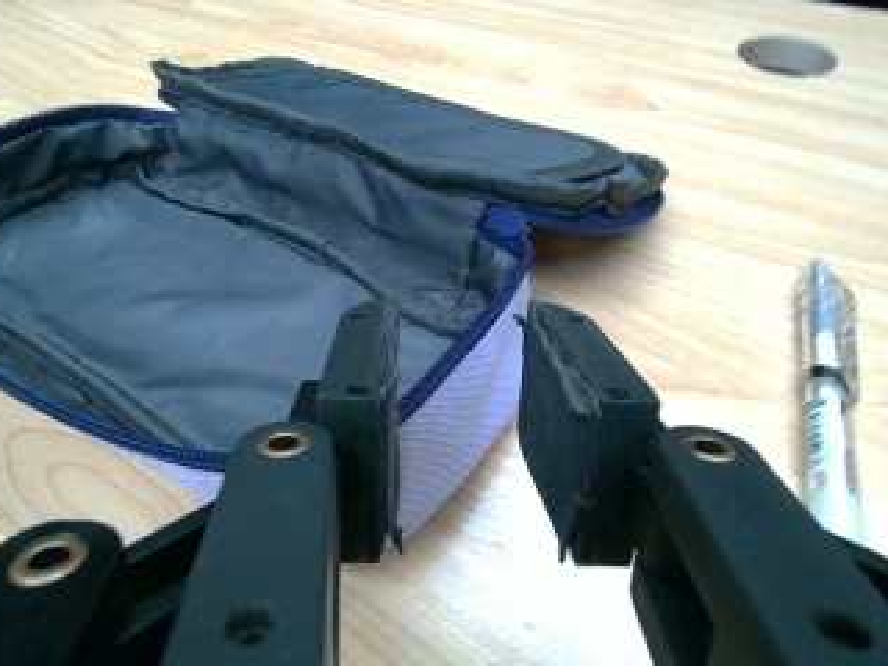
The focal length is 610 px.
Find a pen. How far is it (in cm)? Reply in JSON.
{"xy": [828, 298], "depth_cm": 19.6}
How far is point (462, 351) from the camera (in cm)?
13.9
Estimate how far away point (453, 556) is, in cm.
15.4
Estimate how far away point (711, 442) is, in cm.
7.2
